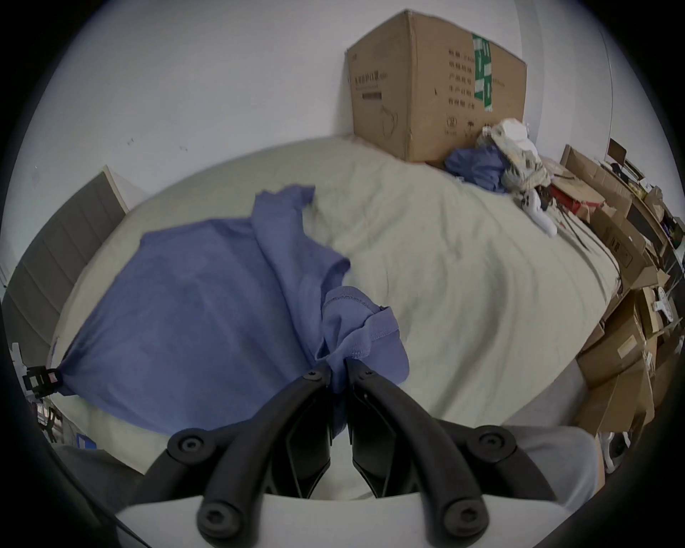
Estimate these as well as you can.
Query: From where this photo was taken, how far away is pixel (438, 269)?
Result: 23.7 centimeters
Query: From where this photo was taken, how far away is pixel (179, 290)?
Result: 23.6 centimeters
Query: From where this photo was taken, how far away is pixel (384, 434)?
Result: 5.9 centimeters
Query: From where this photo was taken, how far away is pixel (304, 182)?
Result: 44.4 centimeters
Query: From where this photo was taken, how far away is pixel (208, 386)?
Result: 15.1 centimeters
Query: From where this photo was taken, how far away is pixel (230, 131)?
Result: 76.1 centimeters
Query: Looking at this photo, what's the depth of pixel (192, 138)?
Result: 70.5 centimeters
